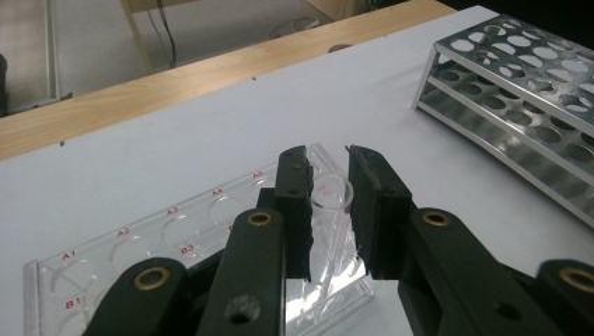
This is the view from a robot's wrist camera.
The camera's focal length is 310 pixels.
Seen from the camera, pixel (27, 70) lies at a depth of 156 cm.
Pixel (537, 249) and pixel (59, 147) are 41 cm apart.
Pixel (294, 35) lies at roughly 46 cm from the camera.
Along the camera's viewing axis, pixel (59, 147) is 28 cm out.
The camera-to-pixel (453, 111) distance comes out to 28 cm.
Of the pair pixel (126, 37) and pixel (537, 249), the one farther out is pixel (126, 37).
